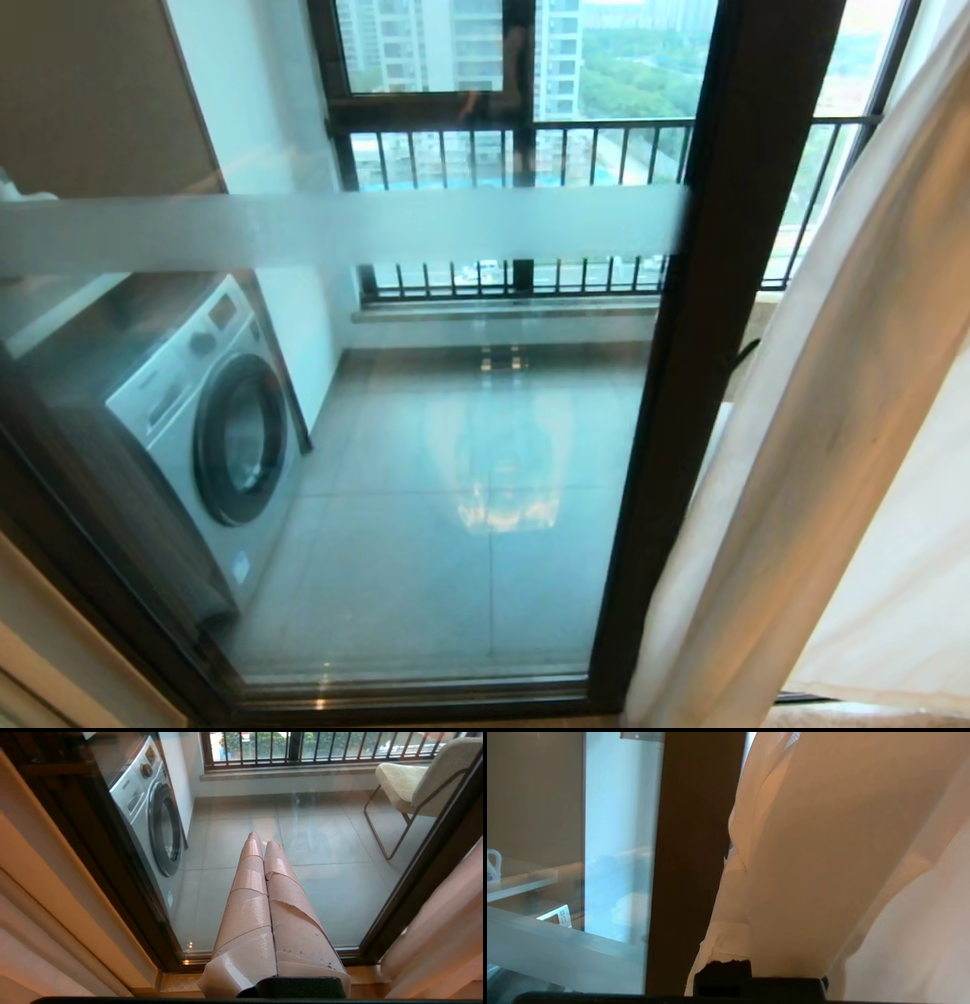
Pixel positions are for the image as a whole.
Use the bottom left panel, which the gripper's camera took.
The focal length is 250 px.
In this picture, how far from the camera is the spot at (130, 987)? 957 millimetres
